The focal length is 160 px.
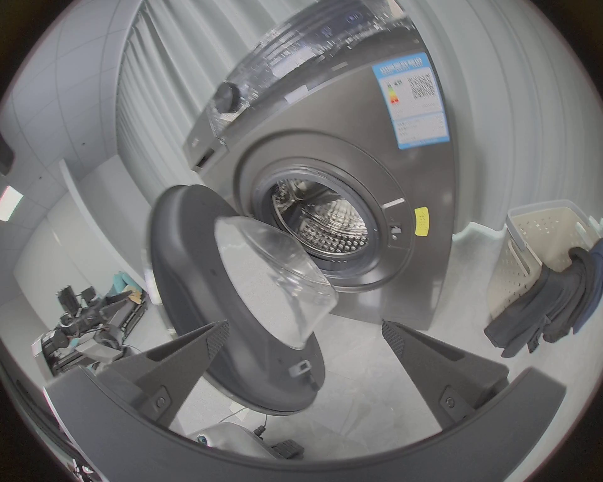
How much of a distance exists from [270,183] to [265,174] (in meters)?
0.024

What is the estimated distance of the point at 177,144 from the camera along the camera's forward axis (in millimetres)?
1095

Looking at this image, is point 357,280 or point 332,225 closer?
point 357,280

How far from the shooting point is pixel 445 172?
0.165m

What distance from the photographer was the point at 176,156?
1220mm

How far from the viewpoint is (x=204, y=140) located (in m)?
0.316

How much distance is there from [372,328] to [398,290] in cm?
29.7

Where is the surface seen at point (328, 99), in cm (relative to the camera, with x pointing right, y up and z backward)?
(3.5, 18.8, -17.4)

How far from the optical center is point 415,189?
203 mm

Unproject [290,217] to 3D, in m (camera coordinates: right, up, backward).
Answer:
(-0.044, 0.096, -0.658)

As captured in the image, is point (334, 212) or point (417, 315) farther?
point (334, 212)

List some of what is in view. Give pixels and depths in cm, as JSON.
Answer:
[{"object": "drum", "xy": [326, 219], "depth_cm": 67.2}]

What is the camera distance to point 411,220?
0.240 m

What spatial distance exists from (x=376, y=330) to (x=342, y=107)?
68.5 centimetres

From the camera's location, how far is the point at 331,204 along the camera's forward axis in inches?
25.61

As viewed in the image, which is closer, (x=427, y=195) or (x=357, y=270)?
(x=427, y=195)

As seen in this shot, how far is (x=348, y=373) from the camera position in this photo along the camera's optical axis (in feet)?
1.544

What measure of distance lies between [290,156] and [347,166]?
105 millimetres
